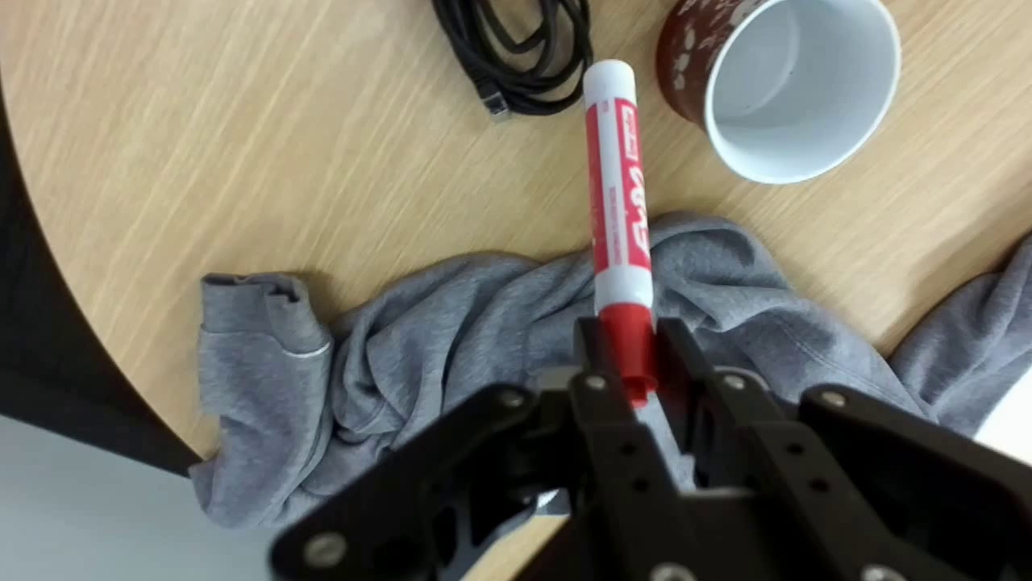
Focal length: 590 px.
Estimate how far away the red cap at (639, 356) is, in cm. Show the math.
Physical size ≈ 2.5 cm
Edges: (621, 303), (651, 390)
Size in pixels = √((651 - 621)² + (390 - 303)²) = 92 px
Distance from the camera = focal length · physical size / size in pixels = 590 · 2.5 / 92 = 16.0 cm
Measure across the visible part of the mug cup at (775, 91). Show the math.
Physical size ≈ 11.8 cm
Edges: (663, 91), (894, 91)
Size in pixels = 894 - 663 = 231 px
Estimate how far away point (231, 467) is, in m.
0.448
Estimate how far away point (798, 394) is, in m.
0.413
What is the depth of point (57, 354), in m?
1.284
